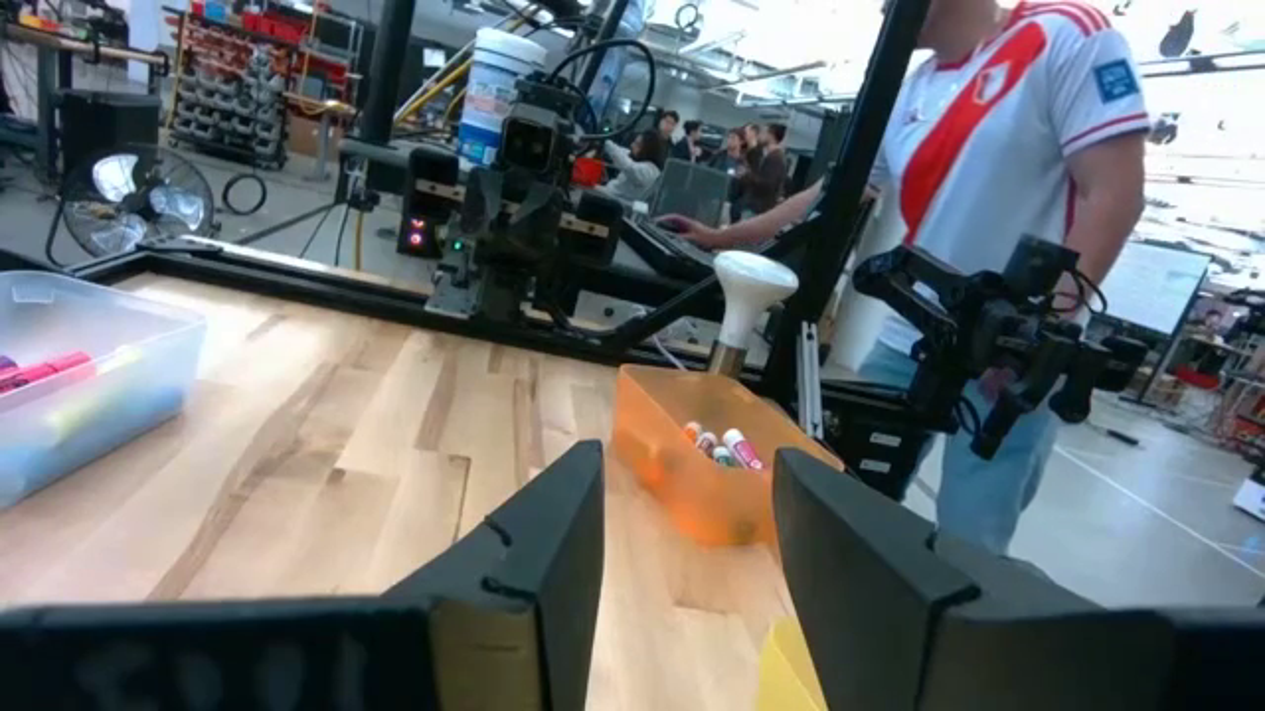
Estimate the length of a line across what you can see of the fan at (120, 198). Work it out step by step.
True size ≈ 49.2 cm
Edge pixels: (57, 212), (206, 181)
Apparent size = √((206 - 57)² + (212 - 181)²) = 152 px
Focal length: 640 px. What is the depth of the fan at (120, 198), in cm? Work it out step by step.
Depth = focal length · true size / apparent size = 640 · 49.2 / 152 = 207.2 cm
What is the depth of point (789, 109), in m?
3.703
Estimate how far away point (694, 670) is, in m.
0.325
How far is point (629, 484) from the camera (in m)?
0.485
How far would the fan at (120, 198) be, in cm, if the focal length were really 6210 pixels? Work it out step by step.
Depth = focal length · true size / apparent size = 6210 · 49.2 / 152 = 2010.1 cm
